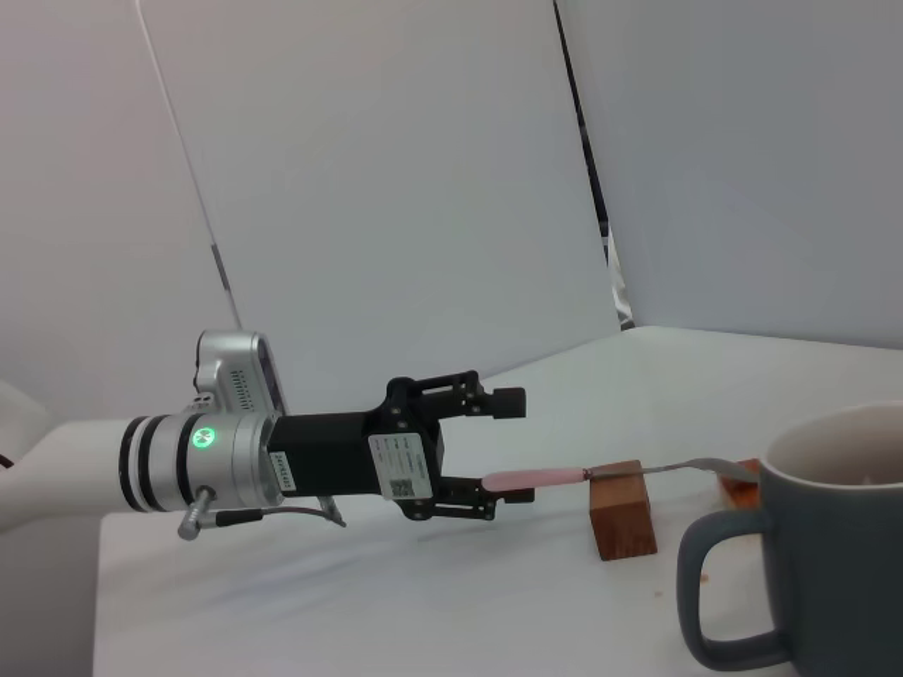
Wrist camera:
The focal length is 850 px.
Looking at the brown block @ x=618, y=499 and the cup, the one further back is the brown block.
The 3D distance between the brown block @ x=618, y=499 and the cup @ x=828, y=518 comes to 0.178 metres.
